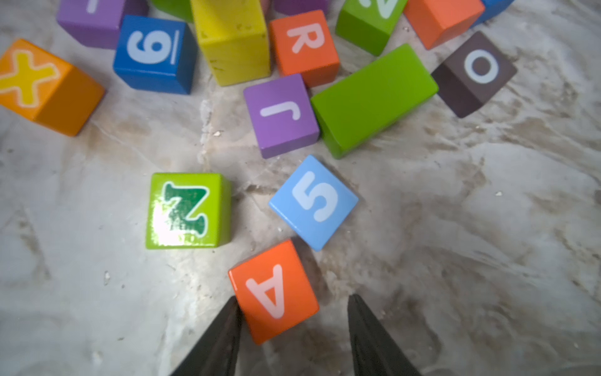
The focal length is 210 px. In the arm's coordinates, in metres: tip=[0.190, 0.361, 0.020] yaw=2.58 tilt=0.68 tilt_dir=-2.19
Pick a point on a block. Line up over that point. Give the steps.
Block: pixel (274, 290)
Spot straight below the gripper: (297, 307)
Error right in the picture ≈ -0.010 m
Error up in the picture ≈ 0.009 m
Picture right, in the arm's axes = (cos(yaw), sin(yaw)) = (cos(2.58), sin(2.58)) = (-0.846, 0.533)
Picture up, in the arm's axes = (-sin(yaw), cos(yaw)) = (-0.533, -0.846)
Move = error right × picture right + error up × picture up = -0.010 × (-0.846, 0.533) + 0.009 × (-0.533, -0.846) = (0.004, -0.013) m
New position = tip + move = (0.190, 0.361) + (0.004, -0.013) = (0.194, 0.348) m
Length of the move = √(0.004² + (-0.013)²) = 0.014 m
Lined up to begin with (within 0.02 m)? 0.014 < 0.02, so yes
